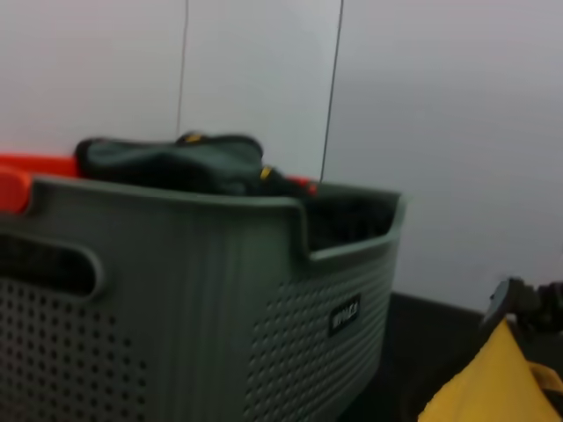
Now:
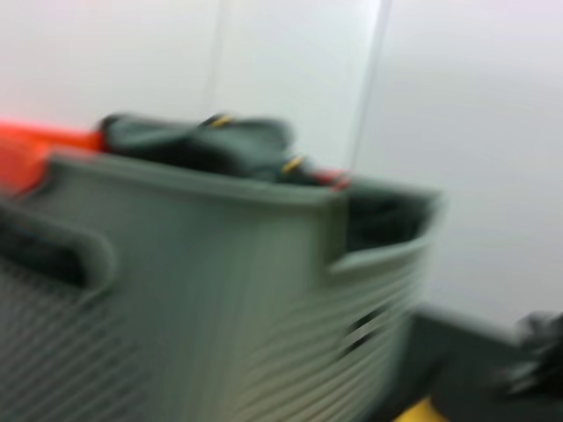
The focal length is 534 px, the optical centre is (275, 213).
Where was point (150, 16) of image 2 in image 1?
[118, 44]
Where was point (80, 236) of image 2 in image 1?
[73, 250]
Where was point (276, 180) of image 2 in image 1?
[247, 191]
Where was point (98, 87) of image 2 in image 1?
[73, 114]
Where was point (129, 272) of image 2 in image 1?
[121, 279]
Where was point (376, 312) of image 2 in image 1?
[353, 300]
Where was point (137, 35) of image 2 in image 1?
[107, 63]
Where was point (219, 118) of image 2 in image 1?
[190, 135]
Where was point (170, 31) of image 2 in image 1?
[137, 57]
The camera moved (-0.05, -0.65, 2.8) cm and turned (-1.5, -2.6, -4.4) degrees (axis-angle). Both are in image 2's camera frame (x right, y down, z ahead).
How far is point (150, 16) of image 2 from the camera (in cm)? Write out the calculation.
Same point in image 1: (118, 44)
Lens distortion: small
Corrected for the turn = (118, 44) rotated by (1.5, 2.6, 4.4) degrees = (157, 20)
Parallax in x = 157 − 150 = 7 px, too small to triangulate
Depth by eye ≈ 46.4 cm
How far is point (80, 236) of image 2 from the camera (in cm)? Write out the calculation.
Same point in image 1: (73, 250)
Lens distortion: small
Corrected for the turn = (73, 250) rotated by (1.5, 2.6, 4.4) degrees = (99, 221)
Parallax in x = 99 − 80 = 19 px
Pixels from centre = 99 − 275 = -176 px
Depth = (focal length × move right − pixels from centre × move ahead) / parallax = (534 × (-0.05) − (-176) × 2.8) / 19 = (-26.7 − (-492.8)) / 19 = 466.1 / 19 = 24.5 cm
